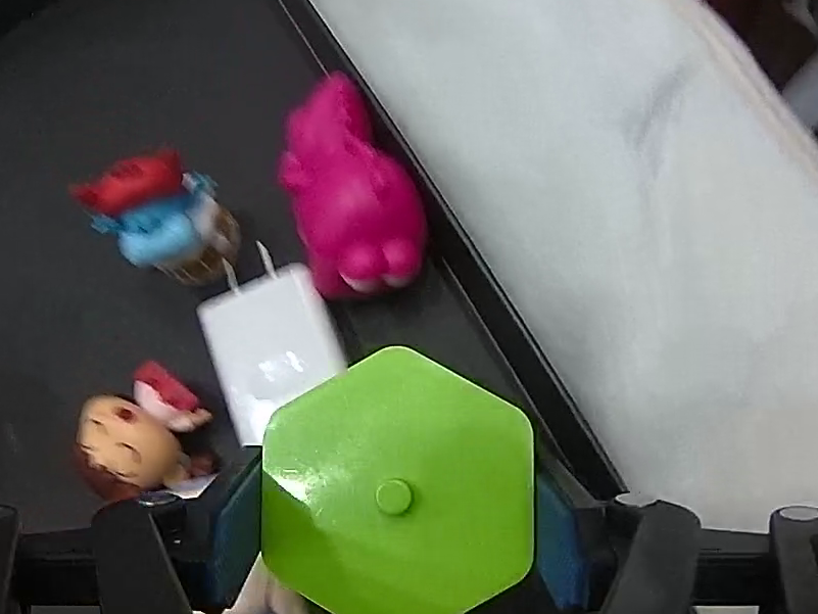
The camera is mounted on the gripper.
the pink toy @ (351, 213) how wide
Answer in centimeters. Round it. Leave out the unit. 3
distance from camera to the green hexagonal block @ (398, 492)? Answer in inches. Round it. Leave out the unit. 5
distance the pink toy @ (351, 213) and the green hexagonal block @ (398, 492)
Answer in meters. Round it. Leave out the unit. 0.09
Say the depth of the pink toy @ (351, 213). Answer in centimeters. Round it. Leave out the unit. 20
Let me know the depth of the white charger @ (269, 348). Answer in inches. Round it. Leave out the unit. 8
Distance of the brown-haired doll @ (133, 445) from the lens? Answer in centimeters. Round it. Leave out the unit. 19
